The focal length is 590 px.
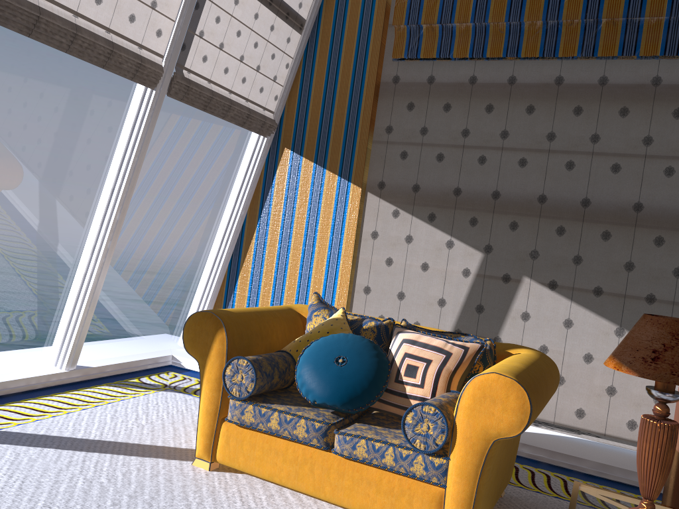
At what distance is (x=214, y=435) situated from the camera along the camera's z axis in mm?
3042

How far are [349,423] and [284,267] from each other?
260 cm

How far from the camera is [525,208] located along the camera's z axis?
4.51 meters

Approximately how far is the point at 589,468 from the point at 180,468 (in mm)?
2591

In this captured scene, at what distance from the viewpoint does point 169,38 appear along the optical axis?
13.1 ft

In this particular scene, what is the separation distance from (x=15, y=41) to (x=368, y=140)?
79.2 ft

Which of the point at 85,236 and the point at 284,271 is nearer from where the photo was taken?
the point at 284,271

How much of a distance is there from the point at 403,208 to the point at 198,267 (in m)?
26.4

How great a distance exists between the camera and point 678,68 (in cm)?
412

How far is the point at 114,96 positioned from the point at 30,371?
24953 mm

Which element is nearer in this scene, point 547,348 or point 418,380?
point 418,380

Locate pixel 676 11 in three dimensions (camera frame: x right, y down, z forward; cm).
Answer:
(220, -170, 400)

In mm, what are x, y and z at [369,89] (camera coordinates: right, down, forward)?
(144, -1474, 5049)

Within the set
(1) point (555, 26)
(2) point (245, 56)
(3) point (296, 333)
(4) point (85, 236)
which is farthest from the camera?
(4) point (85, 236)

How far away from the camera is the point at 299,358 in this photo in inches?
118

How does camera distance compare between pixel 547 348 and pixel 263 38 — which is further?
pixel 263 38

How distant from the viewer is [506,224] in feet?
15.0

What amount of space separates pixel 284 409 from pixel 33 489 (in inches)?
45.3

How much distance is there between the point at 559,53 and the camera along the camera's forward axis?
438cm

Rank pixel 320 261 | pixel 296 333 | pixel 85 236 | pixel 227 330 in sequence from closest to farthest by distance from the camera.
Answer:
pixel 227 330, pixel 296 333, pixel 320 261, pixel 85 236

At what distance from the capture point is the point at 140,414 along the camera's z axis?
12.4 feet

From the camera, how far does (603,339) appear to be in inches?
167

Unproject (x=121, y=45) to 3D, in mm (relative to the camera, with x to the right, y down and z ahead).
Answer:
(-1441, -1347, 3676)
